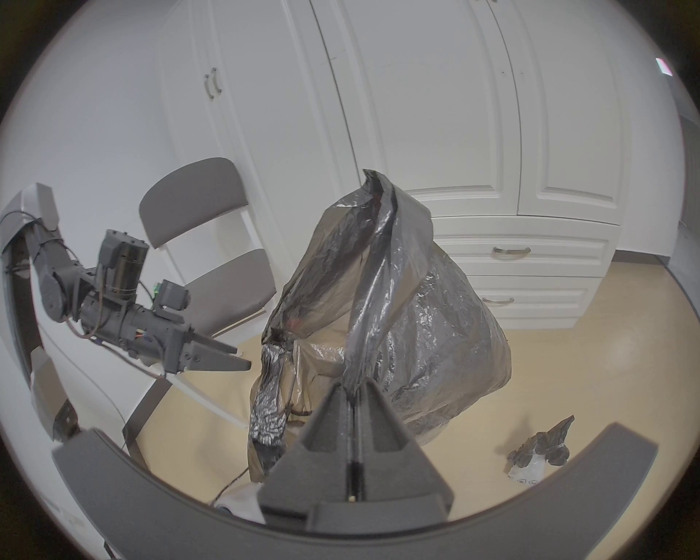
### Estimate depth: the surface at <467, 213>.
It's about 16.2 in away.

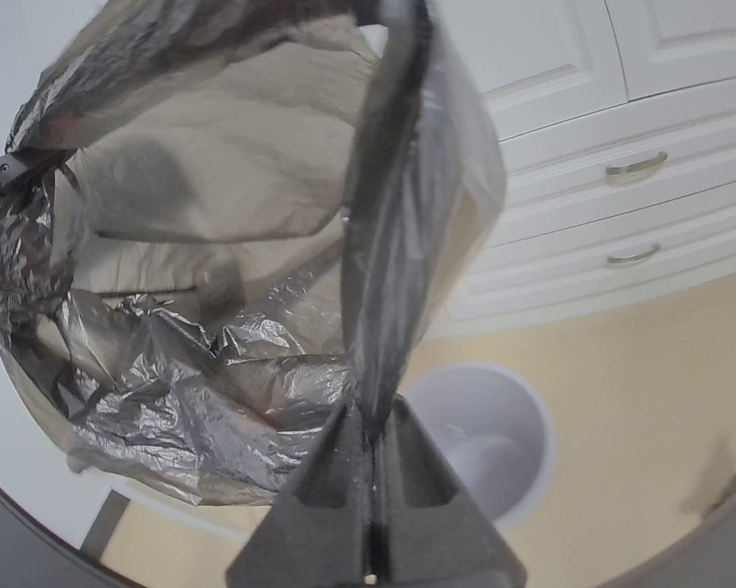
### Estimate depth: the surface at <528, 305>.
It's about 22.7 in away.

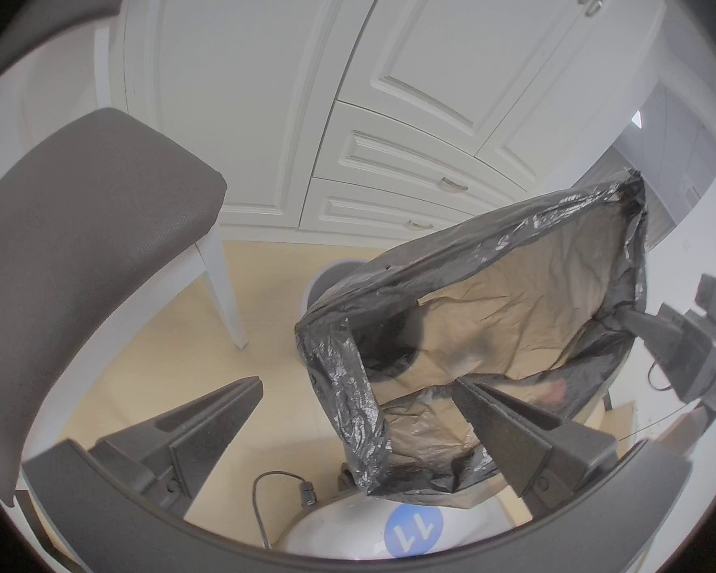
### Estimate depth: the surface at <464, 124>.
It's about 15.0 in away.

